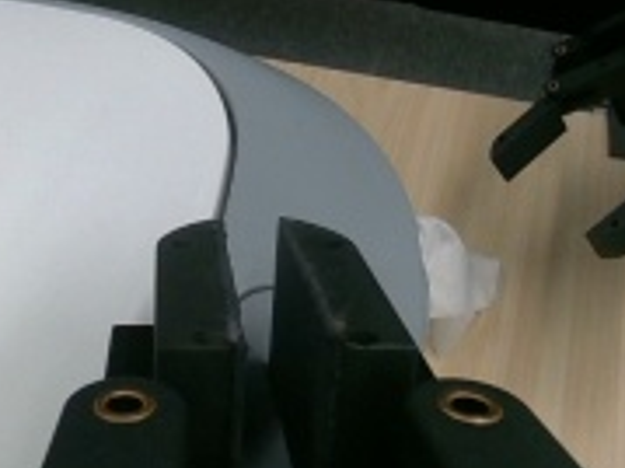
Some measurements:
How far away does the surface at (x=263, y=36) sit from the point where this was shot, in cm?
147.7 centimeters, roughly.
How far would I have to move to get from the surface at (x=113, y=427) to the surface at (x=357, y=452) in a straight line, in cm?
About 2.7 centimeters.
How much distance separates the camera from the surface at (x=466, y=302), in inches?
The surface at (x=466, y=302) sits about 15.8 inches away.
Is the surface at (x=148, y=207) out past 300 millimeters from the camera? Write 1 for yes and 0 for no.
0
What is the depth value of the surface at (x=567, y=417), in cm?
39.1 centimeters or so.
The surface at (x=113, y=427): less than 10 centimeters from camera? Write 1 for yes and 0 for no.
1
